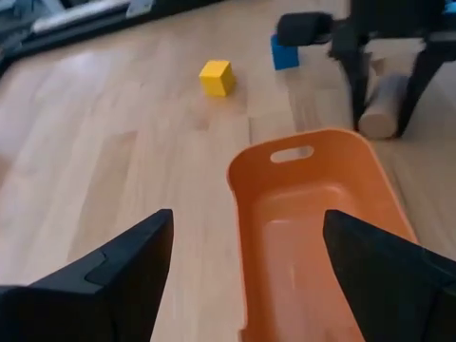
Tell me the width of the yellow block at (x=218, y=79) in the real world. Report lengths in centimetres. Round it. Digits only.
4
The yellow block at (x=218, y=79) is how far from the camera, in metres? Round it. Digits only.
0.37
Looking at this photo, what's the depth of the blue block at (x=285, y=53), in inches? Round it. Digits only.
15
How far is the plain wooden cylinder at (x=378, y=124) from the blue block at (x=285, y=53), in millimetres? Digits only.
153
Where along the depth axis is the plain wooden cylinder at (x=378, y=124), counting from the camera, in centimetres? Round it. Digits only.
27
